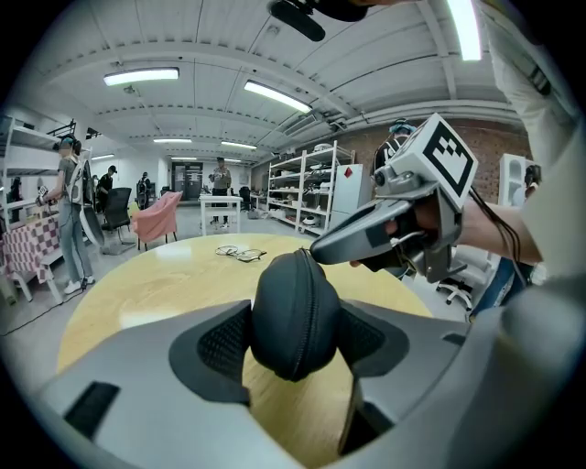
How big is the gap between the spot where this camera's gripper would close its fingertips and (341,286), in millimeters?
171

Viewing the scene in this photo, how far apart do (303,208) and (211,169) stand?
536.7 centimetres

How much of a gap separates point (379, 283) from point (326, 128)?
146.23 inches

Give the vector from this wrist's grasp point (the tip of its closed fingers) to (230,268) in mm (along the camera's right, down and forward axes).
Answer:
(-134, 18, 152)

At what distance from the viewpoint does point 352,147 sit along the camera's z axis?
104.59 inches

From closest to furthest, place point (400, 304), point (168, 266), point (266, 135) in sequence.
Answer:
point (400, 304) < point (168, 266) < point (266, 135)

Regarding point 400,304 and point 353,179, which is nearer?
point 400,304

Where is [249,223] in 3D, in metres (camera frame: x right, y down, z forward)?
(-1.273, -0.318, 4.013)

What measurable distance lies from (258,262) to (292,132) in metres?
3.998

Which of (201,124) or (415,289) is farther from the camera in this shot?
(201,124)

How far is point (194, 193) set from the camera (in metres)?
5.714

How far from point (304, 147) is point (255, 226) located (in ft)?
9.541

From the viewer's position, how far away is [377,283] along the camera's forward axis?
0.256 meters

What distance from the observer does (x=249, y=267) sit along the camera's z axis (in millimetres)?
280

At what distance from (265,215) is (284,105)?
3348 millimetres

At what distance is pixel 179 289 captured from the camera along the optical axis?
0.177 metres

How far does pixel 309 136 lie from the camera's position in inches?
133.19

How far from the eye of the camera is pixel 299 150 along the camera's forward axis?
13.580ft

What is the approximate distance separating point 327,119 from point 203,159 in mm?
5847

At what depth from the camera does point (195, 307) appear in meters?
0.155

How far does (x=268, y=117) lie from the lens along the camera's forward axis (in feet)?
9.765

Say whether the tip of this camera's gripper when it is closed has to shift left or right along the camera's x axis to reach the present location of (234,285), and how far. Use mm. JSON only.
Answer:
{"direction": "left", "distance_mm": 105}

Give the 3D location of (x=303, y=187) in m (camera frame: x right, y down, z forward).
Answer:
(0.282, -1.157, 3.332)

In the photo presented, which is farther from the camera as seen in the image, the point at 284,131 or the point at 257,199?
the point at 257,199

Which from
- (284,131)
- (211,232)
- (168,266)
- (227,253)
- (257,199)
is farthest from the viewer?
(257,199)

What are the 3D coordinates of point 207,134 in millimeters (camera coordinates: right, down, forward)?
(-2920, -3437, 3709)

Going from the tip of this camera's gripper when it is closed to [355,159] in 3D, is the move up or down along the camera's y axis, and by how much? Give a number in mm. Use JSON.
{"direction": "up", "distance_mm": 1665}
